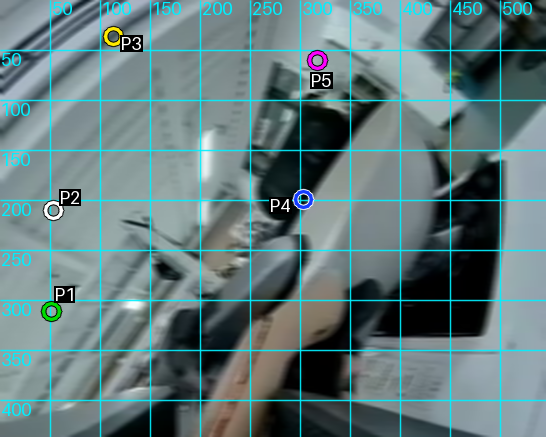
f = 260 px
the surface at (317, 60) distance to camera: 10.3 ft
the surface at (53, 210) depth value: 6.2 ft
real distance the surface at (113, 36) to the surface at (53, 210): 5.0 ft
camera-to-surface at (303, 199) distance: 2.6 ft
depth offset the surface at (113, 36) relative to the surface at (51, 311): -3.1 ft
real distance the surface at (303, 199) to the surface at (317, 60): 10.0 ft
